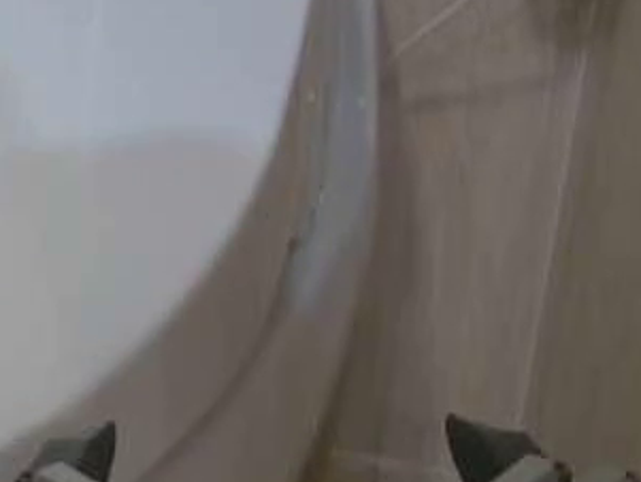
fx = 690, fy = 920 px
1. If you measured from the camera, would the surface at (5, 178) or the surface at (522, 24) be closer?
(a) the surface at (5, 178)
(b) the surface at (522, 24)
a
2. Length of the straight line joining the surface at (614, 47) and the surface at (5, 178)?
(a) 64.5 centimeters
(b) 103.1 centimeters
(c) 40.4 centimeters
a
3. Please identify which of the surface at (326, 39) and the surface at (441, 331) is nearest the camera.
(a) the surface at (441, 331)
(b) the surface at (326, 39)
b
